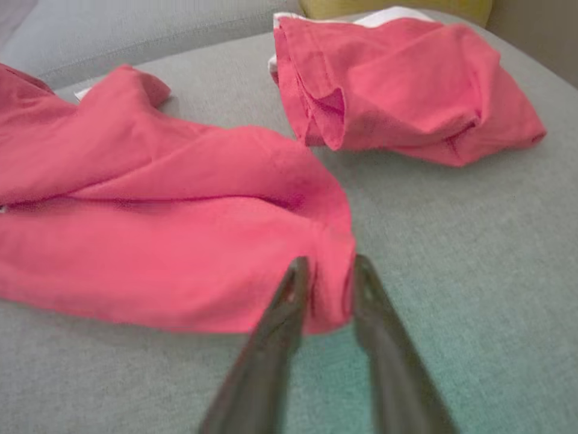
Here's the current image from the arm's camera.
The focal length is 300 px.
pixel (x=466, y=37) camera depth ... 7.8 inches.
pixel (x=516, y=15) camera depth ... 18.5 inches.
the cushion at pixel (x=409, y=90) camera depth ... 6.7 inches.
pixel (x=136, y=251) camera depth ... 5.9 inches.
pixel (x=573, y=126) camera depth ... 7.6 inches.
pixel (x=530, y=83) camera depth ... 8.9 inches.
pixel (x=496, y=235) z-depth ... 5.9 inches.
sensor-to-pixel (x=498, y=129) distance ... 6.2 inches.
